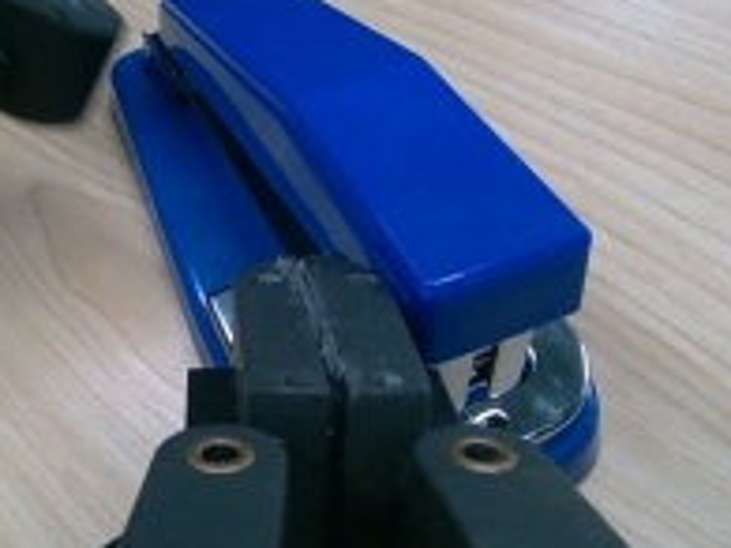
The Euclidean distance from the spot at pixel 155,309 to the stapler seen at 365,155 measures eight centimetres.
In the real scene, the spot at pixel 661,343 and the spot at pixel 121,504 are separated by ten centimetres, point to point.
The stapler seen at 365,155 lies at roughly nine centimetres from the camera.
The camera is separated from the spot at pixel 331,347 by eight centimetres.
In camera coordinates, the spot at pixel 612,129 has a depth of twenty centimetres.
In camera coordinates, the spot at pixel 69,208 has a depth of seventeen centimetres.
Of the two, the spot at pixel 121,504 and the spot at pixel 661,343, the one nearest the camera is the spot at pixel 121,504.
